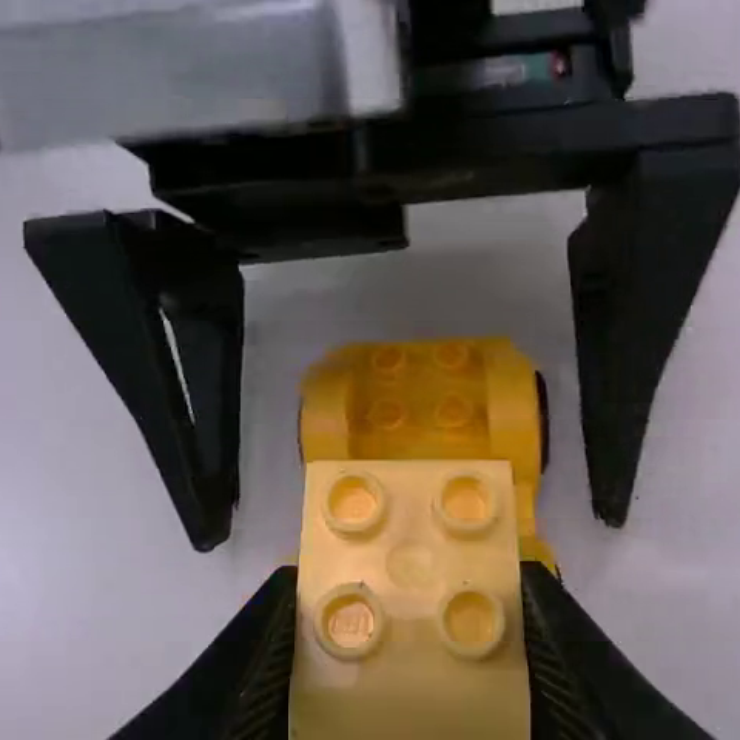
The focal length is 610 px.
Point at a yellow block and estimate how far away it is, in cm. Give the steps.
Position in the image: (409, 635)
Opposite edges: (298, 600), (520, 600)
Size in the image = 520 - 298 = 222 px
Actual size ≈ 3.1 cm
Distance from the camera = focal length · actual size / size in the image = 610 · 3.1 / 222 = 8.5 cm
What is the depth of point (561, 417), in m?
0.170
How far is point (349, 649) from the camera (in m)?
0.078
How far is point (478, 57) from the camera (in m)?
0.109
